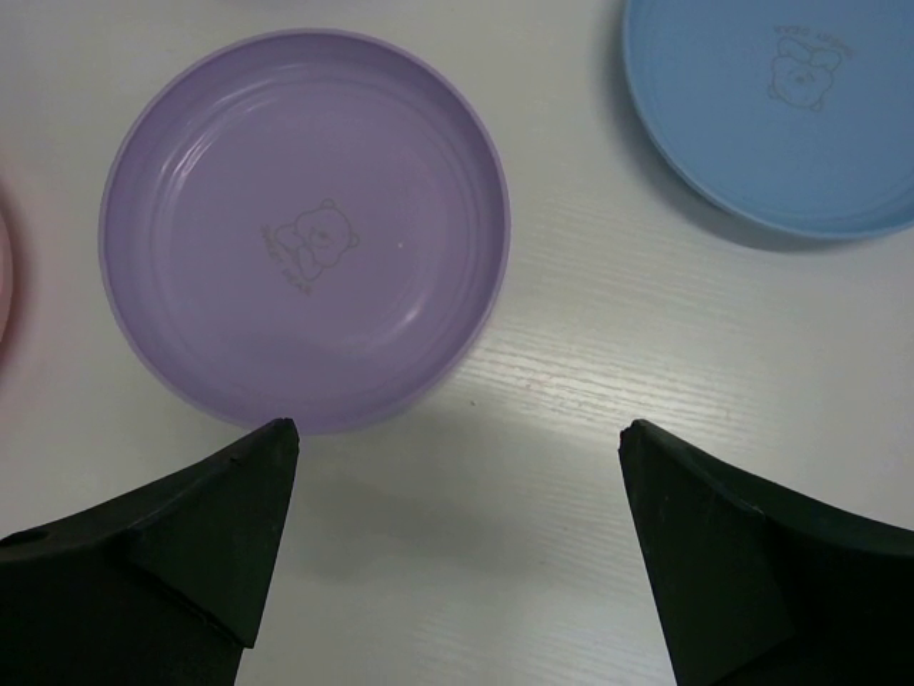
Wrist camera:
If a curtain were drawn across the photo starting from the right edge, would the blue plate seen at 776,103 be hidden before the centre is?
yes
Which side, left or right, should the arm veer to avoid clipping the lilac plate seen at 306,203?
right
